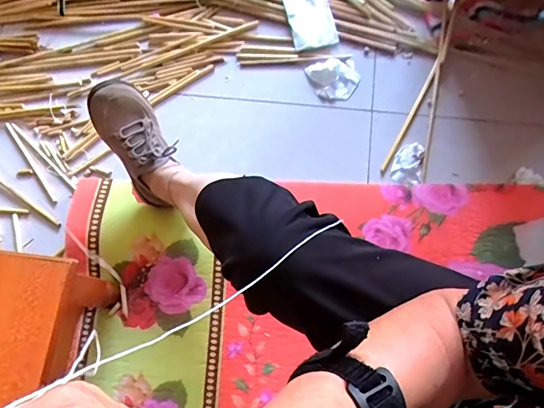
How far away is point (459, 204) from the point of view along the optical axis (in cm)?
79.6

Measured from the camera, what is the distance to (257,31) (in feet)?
2.936

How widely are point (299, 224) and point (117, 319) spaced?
48.7 cm

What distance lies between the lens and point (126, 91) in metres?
0.654

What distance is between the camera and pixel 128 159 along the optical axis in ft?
2.220

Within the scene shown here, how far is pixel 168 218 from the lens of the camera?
29.81 inches

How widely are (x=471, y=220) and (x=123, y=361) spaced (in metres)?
0.658

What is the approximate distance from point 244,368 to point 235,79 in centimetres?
55.0

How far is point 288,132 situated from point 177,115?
0.229m

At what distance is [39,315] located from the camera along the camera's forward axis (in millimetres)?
522

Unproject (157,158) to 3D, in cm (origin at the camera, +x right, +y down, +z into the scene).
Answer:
(-18.0, -7.1, 67.3)

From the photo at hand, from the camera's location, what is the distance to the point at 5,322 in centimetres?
51.9

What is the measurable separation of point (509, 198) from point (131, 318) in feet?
2.307

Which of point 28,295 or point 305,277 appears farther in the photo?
point 28,295

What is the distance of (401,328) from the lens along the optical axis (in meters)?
0.295

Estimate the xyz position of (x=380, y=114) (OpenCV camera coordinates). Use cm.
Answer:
(22.1, -18.3, 87.7)

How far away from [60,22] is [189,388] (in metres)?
0.767

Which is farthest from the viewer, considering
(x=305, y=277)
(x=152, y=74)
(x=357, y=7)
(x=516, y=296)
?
(x=357, y=7)

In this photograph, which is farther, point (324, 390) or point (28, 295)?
point (28, 295)

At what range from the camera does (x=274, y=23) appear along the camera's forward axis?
903mm

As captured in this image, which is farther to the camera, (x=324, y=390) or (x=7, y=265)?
(x=7, y=265)

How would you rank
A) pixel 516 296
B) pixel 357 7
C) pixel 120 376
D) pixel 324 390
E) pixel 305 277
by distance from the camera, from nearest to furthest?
pixel 324 390 < pixel 516 296 < pixel 305 277 < pixel 120 376 < pixel 357 7

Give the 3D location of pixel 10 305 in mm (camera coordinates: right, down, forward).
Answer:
(-319, 124, 524)
